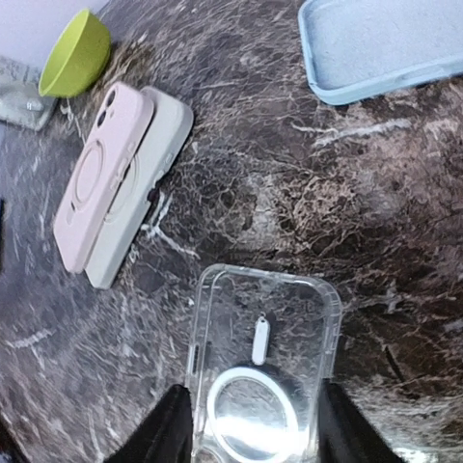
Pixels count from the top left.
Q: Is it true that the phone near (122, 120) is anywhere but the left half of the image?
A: no
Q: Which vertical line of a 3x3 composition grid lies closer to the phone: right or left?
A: left
